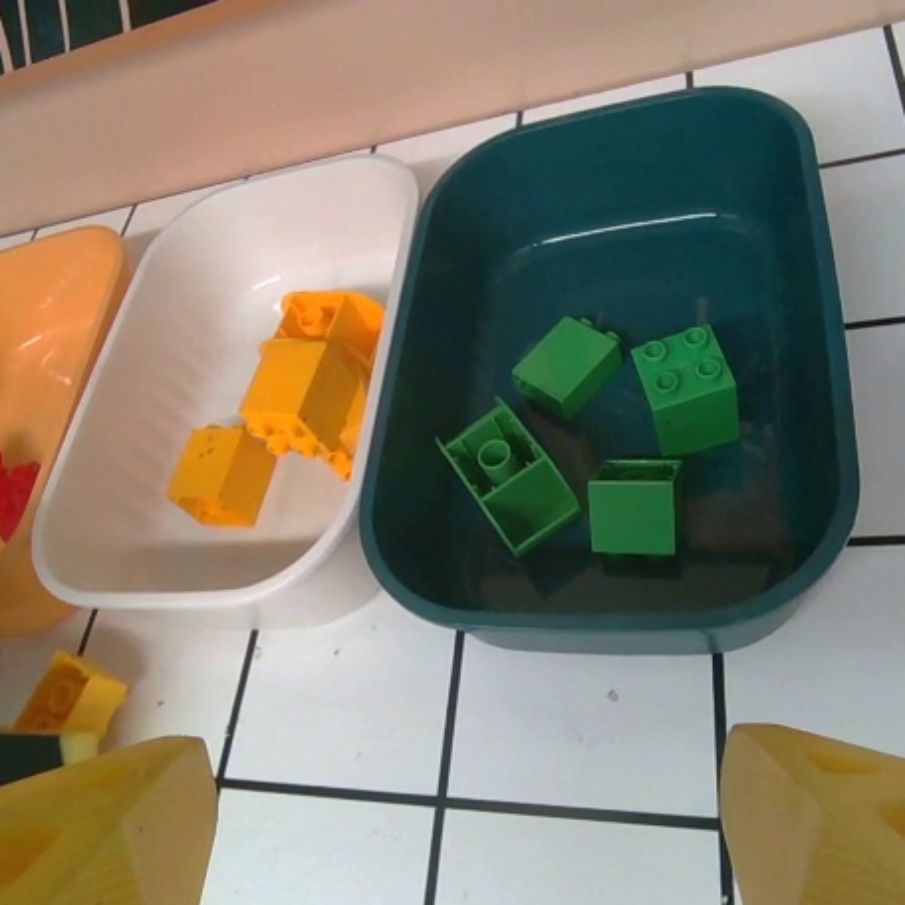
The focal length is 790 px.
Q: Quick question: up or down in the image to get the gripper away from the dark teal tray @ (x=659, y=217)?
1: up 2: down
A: 2
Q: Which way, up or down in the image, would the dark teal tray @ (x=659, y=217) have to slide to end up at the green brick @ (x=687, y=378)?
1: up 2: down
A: 2
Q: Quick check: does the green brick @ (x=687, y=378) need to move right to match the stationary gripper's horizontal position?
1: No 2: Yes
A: 1
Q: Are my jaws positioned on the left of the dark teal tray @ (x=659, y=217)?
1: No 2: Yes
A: 2
